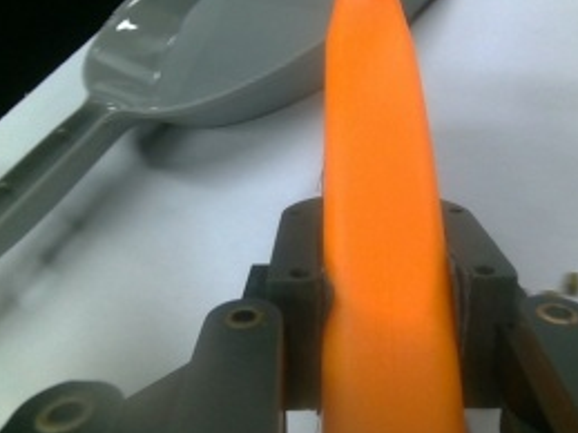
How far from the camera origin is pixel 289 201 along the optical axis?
189 millimetres

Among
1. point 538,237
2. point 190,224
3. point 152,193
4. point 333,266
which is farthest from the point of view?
point 152,193

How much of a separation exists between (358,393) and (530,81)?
5.66 inches

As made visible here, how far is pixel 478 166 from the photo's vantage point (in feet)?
0.517

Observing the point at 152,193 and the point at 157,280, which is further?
the point at 152,193

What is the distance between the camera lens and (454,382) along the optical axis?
7.1 cm

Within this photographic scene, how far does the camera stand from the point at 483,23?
19.4cm

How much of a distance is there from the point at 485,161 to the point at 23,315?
206 mm

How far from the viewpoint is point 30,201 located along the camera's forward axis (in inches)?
8.19

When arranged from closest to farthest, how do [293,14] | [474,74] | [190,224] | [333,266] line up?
[333,266] < [474,74] < [190,224] < [293,14]

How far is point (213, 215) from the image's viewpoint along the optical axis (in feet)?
0.673

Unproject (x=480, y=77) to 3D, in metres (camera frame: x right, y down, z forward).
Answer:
(0.073, -0.053, 0.178)

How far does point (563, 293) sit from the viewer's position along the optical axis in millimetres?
124

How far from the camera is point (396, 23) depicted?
94 millimetres

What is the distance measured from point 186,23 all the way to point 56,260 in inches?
6.52

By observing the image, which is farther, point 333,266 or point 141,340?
point 141,340

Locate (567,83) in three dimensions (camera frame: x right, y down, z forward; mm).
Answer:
(96, -46, 158)

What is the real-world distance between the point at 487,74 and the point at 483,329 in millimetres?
135

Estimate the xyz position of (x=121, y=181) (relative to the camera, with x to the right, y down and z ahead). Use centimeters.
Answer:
(-8.3, -1.7, 24.8)

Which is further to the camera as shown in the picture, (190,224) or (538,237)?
(190,224)

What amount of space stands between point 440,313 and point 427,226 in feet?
0.049

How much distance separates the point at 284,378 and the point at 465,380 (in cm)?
3.2

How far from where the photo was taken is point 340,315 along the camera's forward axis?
2.99 inches
